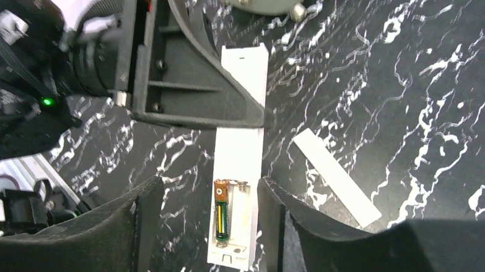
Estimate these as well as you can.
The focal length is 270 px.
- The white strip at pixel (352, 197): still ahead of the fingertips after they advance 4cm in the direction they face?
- Yes
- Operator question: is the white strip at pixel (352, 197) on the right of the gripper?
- Yes
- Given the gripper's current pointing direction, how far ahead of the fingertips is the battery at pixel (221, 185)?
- 0.015m
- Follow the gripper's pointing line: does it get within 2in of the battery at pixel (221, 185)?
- Yes
